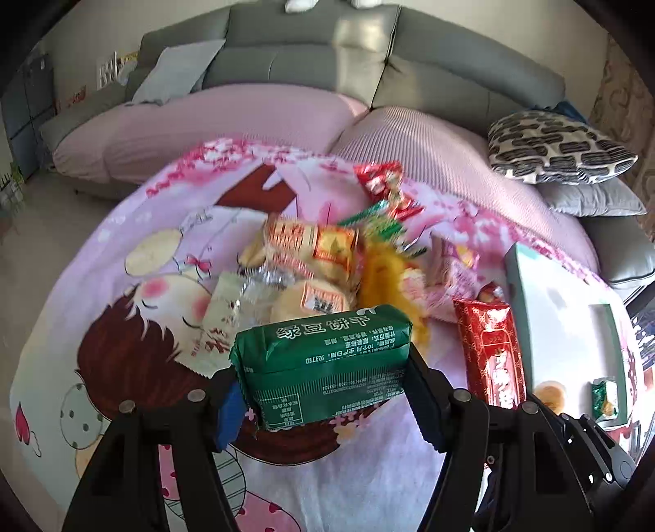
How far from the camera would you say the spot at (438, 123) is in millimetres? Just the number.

599

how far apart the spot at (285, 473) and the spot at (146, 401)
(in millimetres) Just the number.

116

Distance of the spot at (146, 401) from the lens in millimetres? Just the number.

139

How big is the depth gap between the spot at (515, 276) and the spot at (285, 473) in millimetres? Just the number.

105

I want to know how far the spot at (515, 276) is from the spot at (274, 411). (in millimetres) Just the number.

290

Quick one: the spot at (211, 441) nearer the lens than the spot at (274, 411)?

yes

